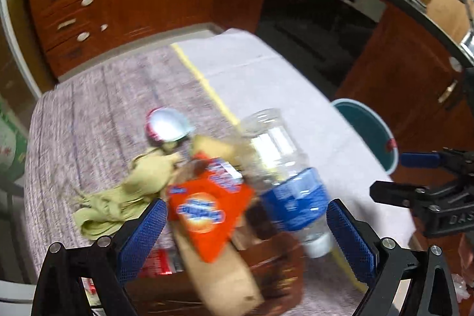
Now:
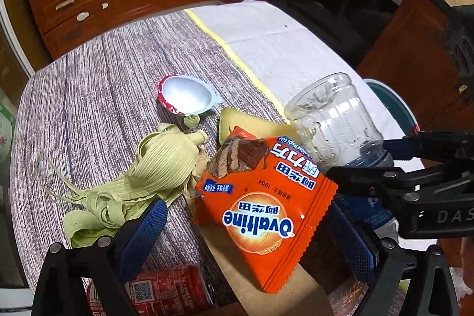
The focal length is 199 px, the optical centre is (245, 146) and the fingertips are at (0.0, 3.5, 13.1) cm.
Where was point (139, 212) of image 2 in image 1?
[137, 212]
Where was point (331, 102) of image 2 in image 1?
[264, 131]
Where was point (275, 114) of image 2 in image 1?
[236, 138]
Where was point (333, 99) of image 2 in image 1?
[265, 128]
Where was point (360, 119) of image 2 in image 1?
[287, 143]
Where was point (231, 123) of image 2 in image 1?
[201, 147]
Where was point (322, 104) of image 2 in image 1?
[256, 134]
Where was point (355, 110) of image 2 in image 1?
[283, 136]
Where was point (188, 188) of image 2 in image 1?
[166, 193]
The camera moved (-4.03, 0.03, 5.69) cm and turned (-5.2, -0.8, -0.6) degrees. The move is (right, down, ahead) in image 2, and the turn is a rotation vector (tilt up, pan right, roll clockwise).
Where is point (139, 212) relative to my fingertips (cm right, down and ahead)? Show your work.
Same point in image 1: (137, 212)
Lens distortion: too large to triangulate
Depth: about 13.6 cm
Right of the camera: about -8.4 cm
Down from the camera: about 5.2 cm
Offset = (right, down, depth) - fingertips = (-8.4, 5.2, 13.6) - (0.0, 3.5, 13.1) = (-8.4, 1.7, 0.5) cm
Between the fingers? no
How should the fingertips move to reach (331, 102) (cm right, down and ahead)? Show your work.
Same point in image 1: (264, 131)
Lens distortion: too large to triangulate
Depth: about 12.4 cm
Right of the camera: about 5.9 cm
Down from the camera: about -3.0 cm
Offset = (right, down, depth) - fingertips = (5.9, -3.0, 12.4) - (0.0, 3.5, 13.1) = (5.9, -6.5, -0.7) cm
Between the fingers? no
